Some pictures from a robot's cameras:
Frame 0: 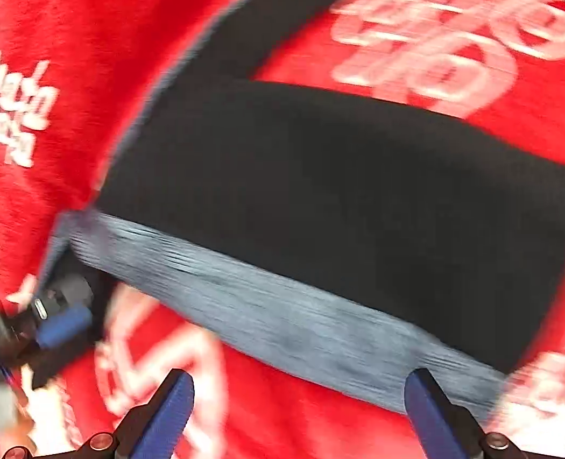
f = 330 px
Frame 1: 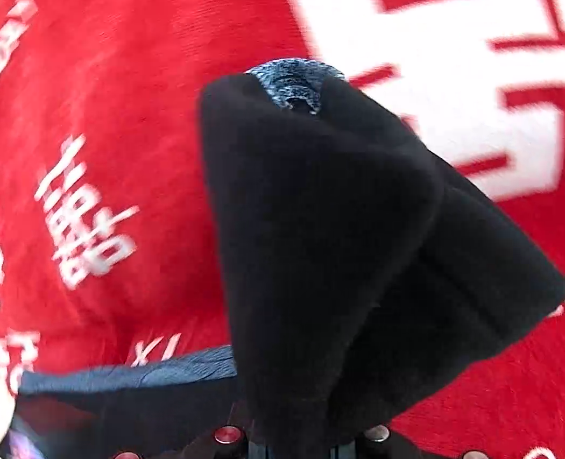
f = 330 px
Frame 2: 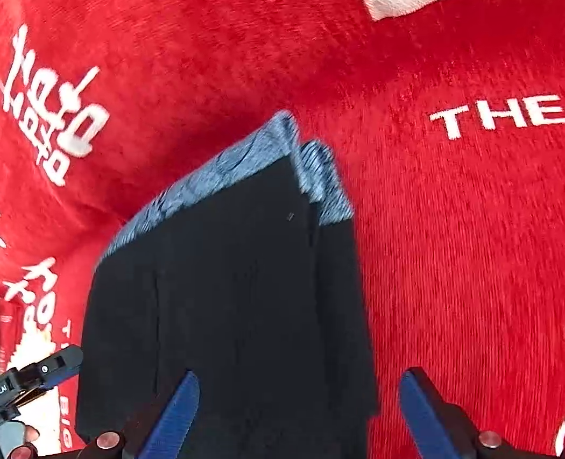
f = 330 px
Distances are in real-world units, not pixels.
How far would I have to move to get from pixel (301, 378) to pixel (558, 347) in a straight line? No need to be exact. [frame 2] 13 cm
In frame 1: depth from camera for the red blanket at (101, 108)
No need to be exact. 25 cm
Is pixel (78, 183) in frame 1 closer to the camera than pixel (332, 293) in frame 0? no
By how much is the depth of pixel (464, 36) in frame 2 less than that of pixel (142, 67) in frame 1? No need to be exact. 6 cm
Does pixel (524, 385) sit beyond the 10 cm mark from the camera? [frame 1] yes
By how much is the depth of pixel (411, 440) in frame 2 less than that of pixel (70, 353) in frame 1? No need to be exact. 32 cm
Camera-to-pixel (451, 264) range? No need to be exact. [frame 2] 16 cm
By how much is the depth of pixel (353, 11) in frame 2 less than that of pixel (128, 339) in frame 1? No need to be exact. 27 cm
